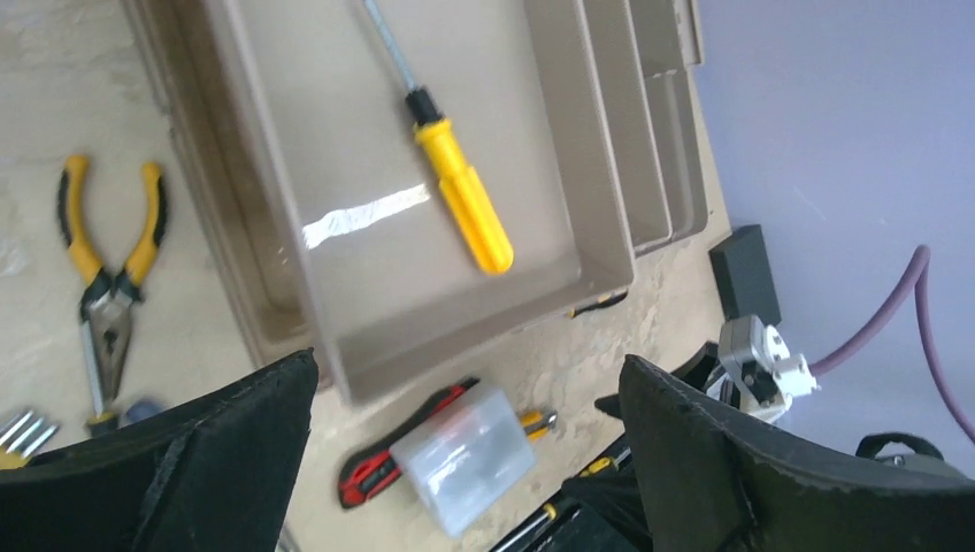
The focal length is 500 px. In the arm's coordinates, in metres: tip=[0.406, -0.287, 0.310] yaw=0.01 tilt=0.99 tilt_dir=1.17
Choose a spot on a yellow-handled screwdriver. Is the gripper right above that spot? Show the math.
Yellow-handled screwdriver: at (461, 189)
Where the gripper would land: (364, 337)
Gap right in the picture ~ 0.043 m
Gap up in the picture ~ 0.074 m
Picture right, in the arm's axes = (cos(yaw), sin(yaw)) = (cos(0.01), sin(0.01)) = (1.000, 0.010)
Picture up, in the arm's axes = (-sin(yaw), cos(yaw)) = (-0.010, 1.000)
Move = gap right * picture right + gap up * picture up = 0.043 * (1.000, 0.010) + 0.074 * (-0.010, 1.000) = (0.042, 0.074) m
Target = tip + move = (0.406, -0.287) + (0.042, 0.074) = (0.448, -0.213) m
Length of the move = sqrt(0.042**2 + 0.074**2) = 0.085 m
Lined up (within 0.02 m)? 0.085 >= 0.02, so no
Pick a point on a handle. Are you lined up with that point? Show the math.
Handle: at (144, 253)
Where the gripper would land: (364, 337)
Gap right in the picture ~ -0.099 m
Gap up in the picture ~ 0.048 m
Picture right, in the arm's axes = (cos(yaw), sin(yaw)) = (cos(0.01), sin(0.01)) = (1.000, 0.010)
Picture up, in the arm's axes = (-sin(yaw), cos(yaw)) = (-0.010, 1.000)
Move = gap right * picture right + gap up * picture up = -0.099 * (1.000, 0.010) + 0.048 * (-0.010, 1.000) = (-0.099, 0.047) m
Target = tip + move = (0.406, -0.287) + (-0.099, 0.047) = (0.307, -0.240) m
Length of the move = sqrt((-0.099)**2 + 0.047**2) = 0.110 m
Lined up (within 0.02 m)? 0.110 >= 0.02, so no
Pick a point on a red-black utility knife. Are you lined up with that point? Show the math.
Red-black utility knife: at (370, 472)
Where the gripper would land: (364, 337)
Gap right in the picture ~ 0.065 m
Gap up in the picture ~ -0.130 m
Picture right, in the arm's axes = (cos(yaw), sin(yaw)) = (cos(0.01), sin(0.01)) = (1.000, 0.010)
Picture up, in the arm's axes = (-sin(yaw), cos(yaw)) = (-0.010, 1.000)
Move = gap right * picture right + gap up * picture up = 0.065 * (1.000, 0.010) + (-0.130) * (-0.010, 1.000) = (0.066, -0.129) m
Target = tip + move = (0.406, -0.287) + (0.066, -0.129) = (0.472, -0.416) m
Length of the move = sqrt(0.066**2 + (-0.129)**2) = 0.145 m
Lined up (within 0.02 m)? 0.145 >= 0.02, so no
